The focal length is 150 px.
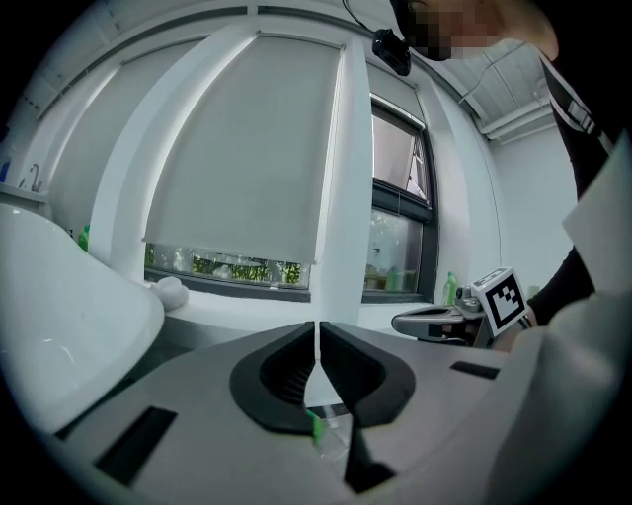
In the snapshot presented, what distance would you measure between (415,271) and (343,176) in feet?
2.950

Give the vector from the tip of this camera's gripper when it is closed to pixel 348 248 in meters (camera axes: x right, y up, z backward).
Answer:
(0.085, 0.060, -0.321)

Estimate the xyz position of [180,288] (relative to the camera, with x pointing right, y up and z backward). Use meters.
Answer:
(-0.439, -0.123, -0.374)

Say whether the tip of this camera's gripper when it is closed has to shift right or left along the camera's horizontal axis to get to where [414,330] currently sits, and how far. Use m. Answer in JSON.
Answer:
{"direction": "right", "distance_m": 0.128}

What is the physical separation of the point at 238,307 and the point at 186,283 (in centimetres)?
30.3

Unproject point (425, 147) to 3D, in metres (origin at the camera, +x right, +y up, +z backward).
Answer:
(0.871, 0.827, -0.892)

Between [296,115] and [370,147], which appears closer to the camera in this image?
[370,147]

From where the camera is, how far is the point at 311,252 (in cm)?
57.6

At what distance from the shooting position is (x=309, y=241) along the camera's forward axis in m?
0.576

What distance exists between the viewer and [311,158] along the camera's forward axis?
588 millimetres

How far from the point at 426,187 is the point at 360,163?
2.630 feet

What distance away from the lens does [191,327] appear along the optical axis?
0.302m

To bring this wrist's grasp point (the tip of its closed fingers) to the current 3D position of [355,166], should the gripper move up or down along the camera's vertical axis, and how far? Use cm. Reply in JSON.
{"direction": "up", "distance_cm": 33.4}

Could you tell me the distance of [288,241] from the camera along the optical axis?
558mm

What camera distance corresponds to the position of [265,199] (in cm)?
53.9

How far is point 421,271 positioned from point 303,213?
92.3 centimetres

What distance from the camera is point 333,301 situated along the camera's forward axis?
1.479ft

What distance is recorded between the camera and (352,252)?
435 millimetres

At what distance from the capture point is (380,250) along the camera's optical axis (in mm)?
881

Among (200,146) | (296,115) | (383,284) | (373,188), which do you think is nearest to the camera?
(200,146)

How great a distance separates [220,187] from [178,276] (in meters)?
0.461

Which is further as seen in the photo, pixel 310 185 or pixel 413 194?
pixel 413 194

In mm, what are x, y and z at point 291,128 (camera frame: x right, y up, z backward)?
(-112, 561, -568)

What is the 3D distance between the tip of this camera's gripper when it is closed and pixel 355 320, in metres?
0.378

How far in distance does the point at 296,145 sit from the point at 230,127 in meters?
0.318

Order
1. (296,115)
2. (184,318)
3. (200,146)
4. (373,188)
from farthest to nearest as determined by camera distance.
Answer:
(373,188) → (296,115) → (200,146) → (184,318)

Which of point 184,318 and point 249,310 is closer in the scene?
point 184,318
